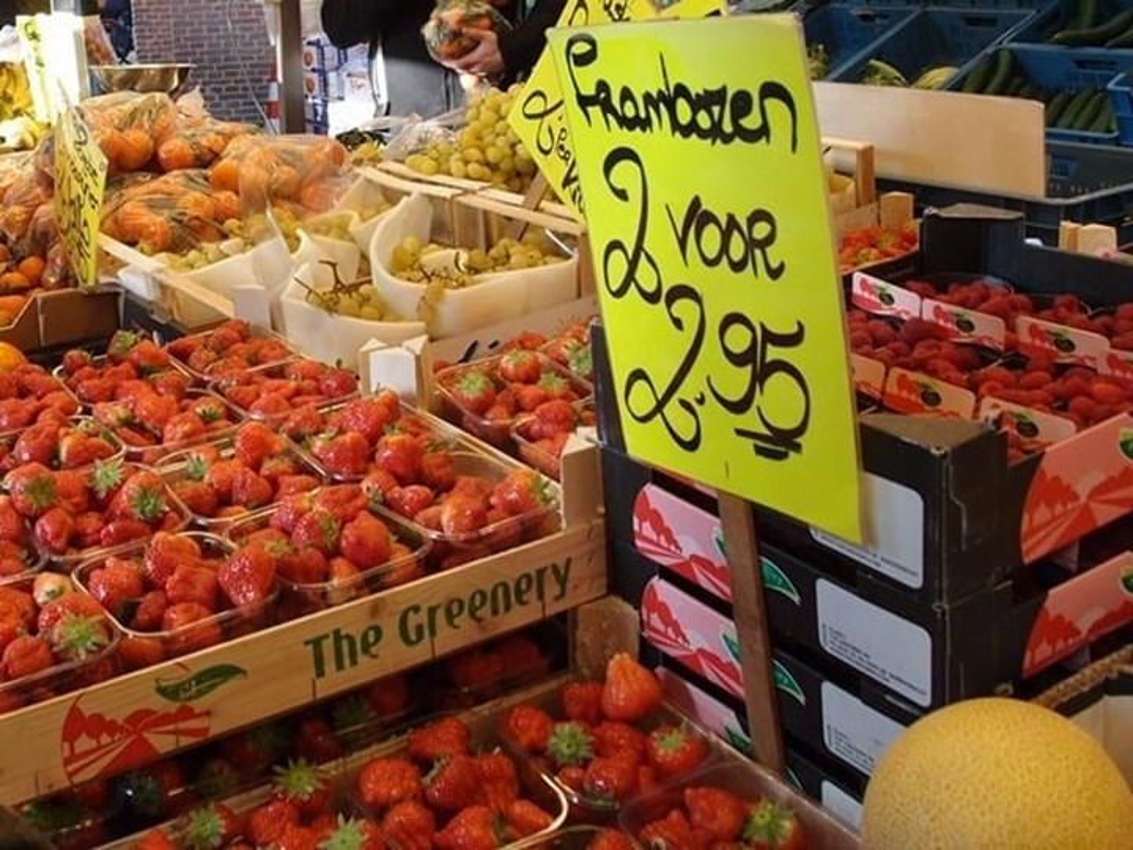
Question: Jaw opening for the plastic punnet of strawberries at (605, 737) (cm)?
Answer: 11 cm

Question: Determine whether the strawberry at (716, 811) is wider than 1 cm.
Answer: yep

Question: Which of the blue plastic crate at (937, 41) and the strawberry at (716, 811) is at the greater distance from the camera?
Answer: the blue plastic crate

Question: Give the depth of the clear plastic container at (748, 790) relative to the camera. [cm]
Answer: 147 cm

